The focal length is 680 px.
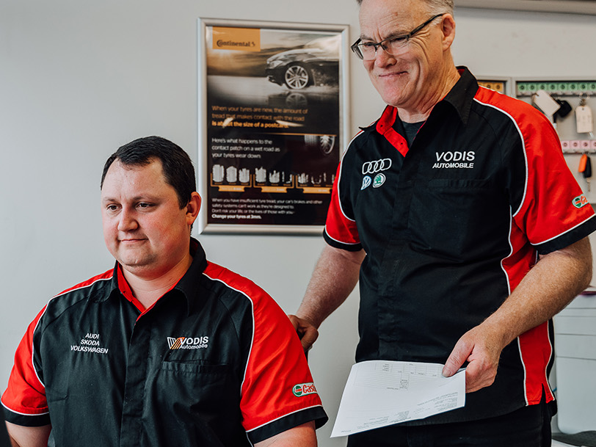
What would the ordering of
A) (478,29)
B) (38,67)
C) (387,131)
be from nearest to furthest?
(387,131) < (38,67) < (478,29)

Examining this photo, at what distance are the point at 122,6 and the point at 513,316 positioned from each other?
5.59 feet

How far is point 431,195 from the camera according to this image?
1.48 meters

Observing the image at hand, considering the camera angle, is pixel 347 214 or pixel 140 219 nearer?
pixel 140 219

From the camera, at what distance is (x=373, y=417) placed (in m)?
1.23

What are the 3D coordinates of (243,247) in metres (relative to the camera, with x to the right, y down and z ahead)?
(-0.19, 0.09, 2.38)

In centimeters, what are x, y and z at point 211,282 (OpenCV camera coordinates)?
(-19, 13, 147)

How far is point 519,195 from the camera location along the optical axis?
4.73 feet

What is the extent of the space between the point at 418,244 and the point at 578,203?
31 centimetres

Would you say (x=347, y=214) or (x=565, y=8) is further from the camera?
(x=565, y=8)

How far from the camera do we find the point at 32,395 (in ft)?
4.57

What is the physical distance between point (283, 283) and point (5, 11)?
4.43ft

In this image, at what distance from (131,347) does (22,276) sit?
1015 millimetres

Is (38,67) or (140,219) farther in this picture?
(38,67)

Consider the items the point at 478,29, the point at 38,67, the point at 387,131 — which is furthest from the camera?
the point at 478,29

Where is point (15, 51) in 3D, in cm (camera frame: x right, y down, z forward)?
(-96, -59, 222)

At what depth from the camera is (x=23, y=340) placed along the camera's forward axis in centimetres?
146

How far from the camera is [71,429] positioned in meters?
1.34

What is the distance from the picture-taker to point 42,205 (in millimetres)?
2210

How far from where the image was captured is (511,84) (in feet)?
8.89

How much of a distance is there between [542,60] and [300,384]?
1.93m

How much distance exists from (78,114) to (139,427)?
130cm

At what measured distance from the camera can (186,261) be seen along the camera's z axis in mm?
1470
